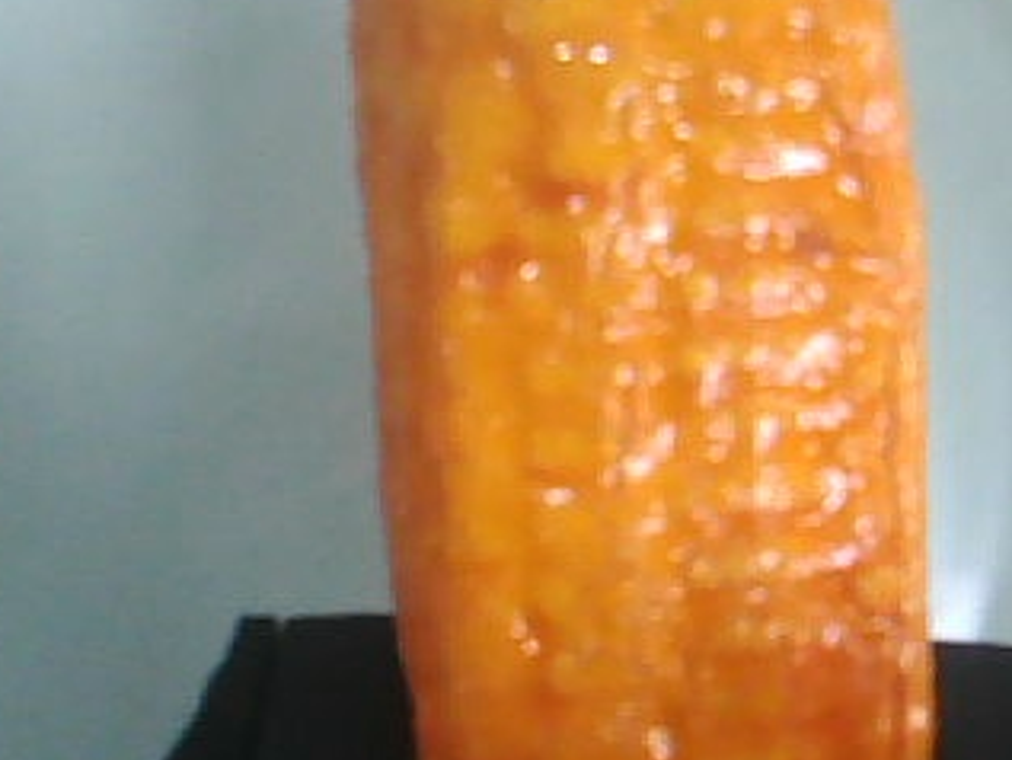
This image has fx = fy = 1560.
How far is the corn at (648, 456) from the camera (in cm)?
8.9
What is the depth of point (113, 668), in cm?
14.7
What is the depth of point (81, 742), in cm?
14.7
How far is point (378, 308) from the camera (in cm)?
8.7
